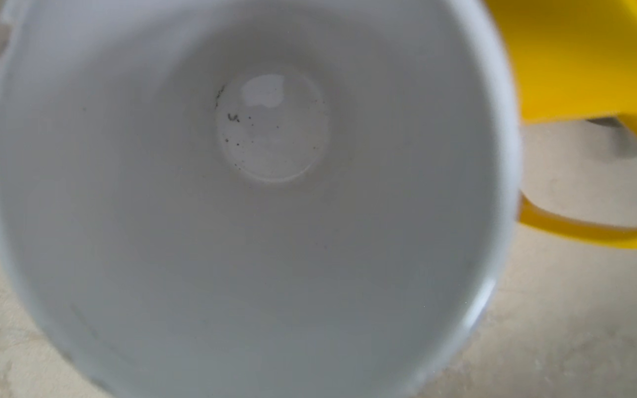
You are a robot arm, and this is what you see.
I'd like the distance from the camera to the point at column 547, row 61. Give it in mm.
Close to 92mm.
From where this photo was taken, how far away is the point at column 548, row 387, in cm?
It's roughly 20.6cm from the lens.
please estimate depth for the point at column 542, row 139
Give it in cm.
The point at column 542, row 139 sits about 19.3cm away.
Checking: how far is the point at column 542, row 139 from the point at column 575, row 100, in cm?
It's about 10.1cm.
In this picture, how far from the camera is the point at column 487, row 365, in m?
The point at column 487, row 365 sits about 0.196m away.
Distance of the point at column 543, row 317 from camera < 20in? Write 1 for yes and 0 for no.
1
